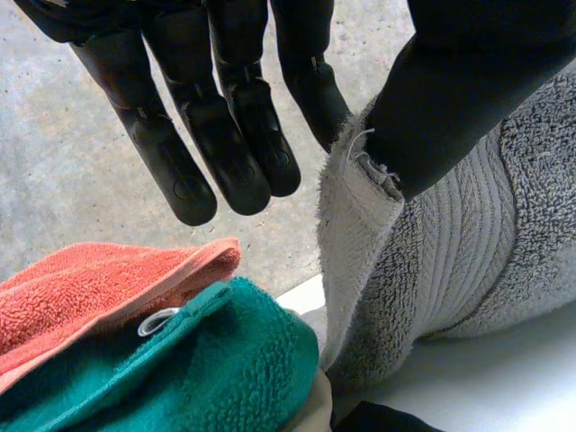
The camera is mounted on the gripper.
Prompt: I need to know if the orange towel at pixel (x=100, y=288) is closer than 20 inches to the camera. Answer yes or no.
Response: Yes.

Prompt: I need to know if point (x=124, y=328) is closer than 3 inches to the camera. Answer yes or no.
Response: No.

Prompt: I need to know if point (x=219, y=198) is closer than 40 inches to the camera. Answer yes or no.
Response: Yes.

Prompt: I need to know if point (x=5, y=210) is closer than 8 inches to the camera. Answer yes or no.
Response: No.

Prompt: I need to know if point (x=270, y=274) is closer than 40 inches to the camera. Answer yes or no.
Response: Yes.

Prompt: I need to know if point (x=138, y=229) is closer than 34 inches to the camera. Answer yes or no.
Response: Yes.

